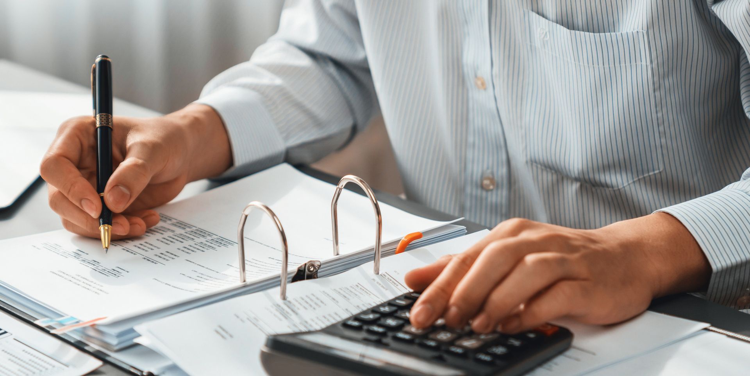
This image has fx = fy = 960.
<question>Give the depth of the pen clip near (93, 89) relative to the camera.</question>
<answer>66.2 centimeters</answer>
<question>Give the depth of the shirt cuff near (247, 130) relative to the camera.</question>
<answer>76.2 centimeters</answer>
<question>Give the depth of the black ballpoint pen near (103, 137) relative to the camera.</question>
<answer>64.7 centimeters</answer>
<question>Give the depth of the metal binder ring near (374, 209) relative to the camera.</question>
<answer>55.5 centimeters</answer>
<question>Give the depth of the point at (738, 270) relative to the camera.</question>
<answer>56.0 centimeters</answer>
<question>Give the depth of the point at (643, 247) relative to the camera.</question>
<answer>53.9 centimeters</answer>
